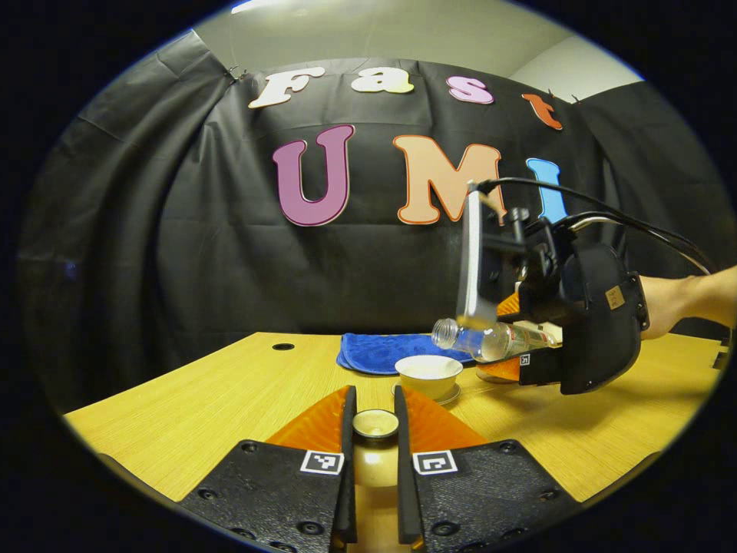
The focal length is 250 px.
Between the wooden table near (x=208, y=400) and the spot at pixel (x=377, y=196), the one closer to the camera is the wooden table near (x=208, y=400).
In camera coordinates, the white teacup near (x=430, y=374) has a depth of 27.8 cm.
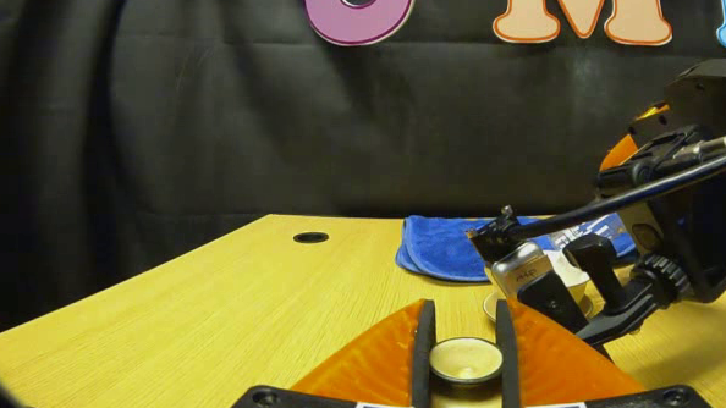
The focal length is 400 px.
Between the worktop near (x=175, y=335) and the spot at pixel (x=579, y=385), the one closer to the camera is the spot at pixel (x=579, y=385).
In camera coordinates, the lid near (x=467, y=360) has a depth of 10.2 cm.
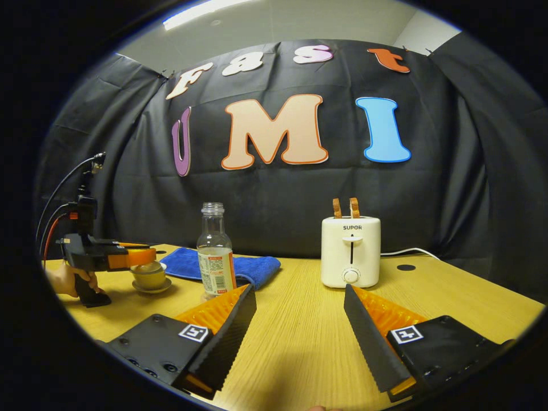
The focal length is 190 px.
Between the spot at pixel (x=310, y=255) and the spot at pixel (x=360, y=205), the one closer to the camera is the spot at pixel (x=360, y=205).
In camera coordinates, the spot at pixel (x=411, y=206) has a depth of 45.2 cm.
